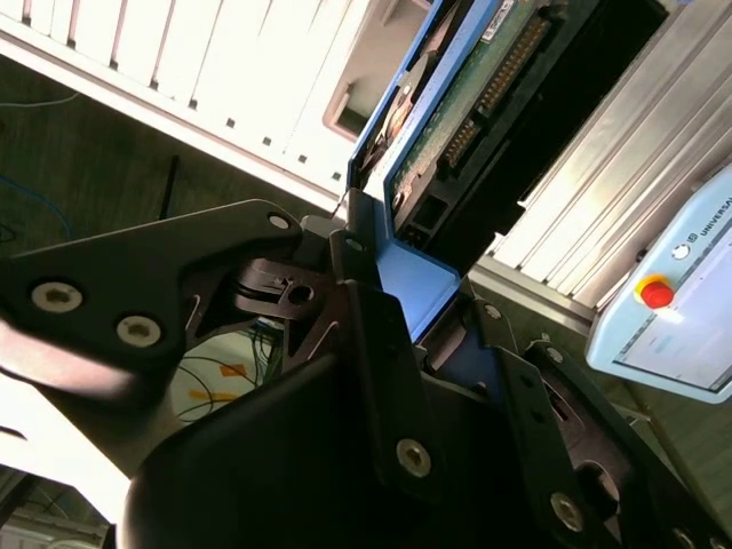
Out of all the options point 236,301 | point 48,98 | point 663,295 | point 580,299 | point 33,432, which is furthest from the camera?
point 48,98

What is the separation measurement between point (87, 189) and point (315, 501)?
5.230 ft

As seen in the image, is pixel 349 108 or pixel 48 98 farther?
pixel 48 98

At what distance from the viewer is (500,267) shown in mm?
531

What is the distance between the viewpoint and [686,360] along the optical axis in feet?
1.811

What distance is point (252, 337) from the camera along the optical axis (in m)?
1.463

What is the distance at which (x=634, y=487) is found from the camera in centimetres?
9.3

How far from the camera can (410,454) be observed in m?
0.067

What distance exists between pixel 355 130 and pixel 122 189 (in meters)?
1.210

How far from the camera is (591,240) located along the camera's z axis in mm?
509

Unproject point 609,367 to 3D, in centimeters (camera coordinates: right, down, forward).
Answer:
(29.9, 11.7, 55.0)

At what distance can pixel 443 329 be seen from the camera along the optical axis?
132mm

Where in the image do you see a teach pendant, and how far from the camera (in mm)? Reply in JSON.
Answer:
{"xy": [676, 309], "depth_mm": 511}

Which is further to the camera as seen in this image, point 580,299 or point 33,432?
point 580,299

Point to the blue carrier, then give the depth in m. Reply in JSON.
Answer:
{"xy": [420, 285], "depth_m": 0.129}

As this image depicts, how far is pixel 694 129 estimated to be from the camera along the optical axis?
17.40 inches

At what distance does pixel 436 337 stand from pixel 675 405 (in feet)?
6.700

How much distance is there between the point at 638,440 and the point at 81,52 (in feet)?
1.728

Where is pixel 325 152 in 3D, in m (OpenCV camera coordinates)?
(-0.041, -0.123, 0.469)
